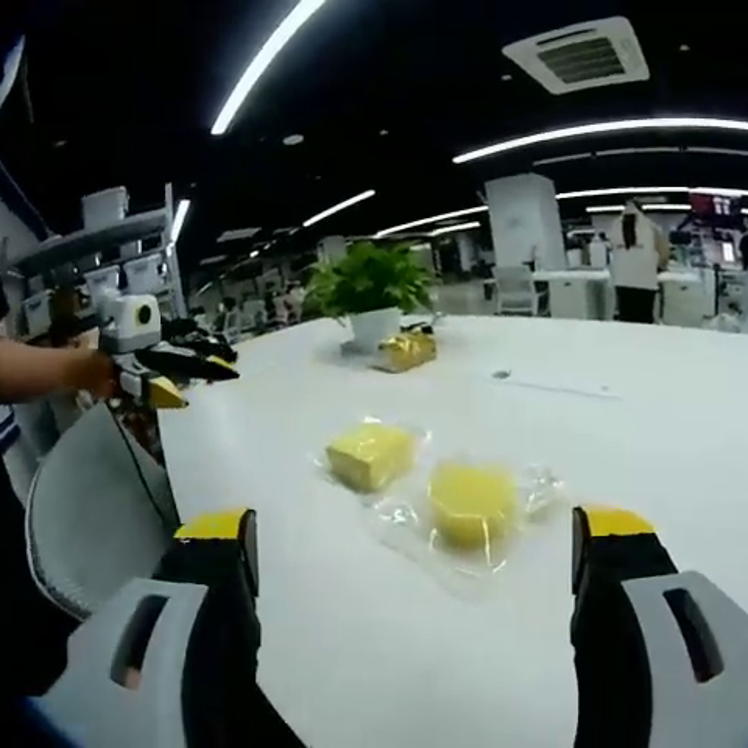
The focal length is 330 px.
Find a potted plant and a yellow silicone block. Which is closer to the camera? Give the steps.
Potted plant: pixel (376, 284), depth ≈ 87.4 cm
Yellow silicone block: pixel (370, 455), depth ≈ 35.2 cm
Compare the depths: 35.2 < 87.4
Closer to the camera: yellow silicone block
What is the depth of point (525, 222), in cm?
487.2
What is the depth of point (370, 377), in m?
0.763
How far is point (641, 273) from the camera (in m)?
2.014
